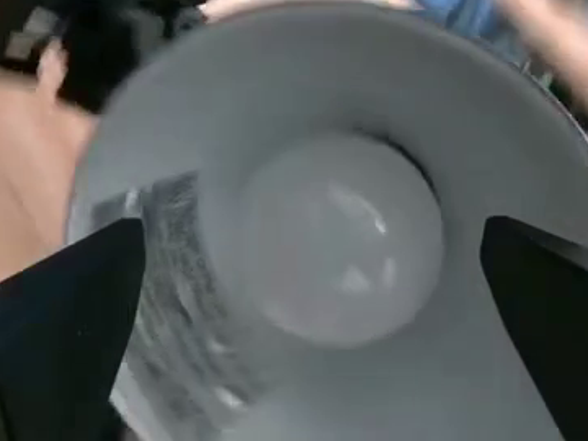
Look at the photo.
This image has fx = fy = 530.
Printed on a clear overhead transparency and flipped over, which side of the white frosted lightbulb would the shade show up on, right or left? Answer: right
Trimming the image upward from its lower edge, which of the white frosted lightbulb or the shade is the first to be trimmed off? Answer: the white frosted lightbulb
Which side of the shade is the inner side, facing the white frosted lightbulb, in the image, right or left? Answer: right
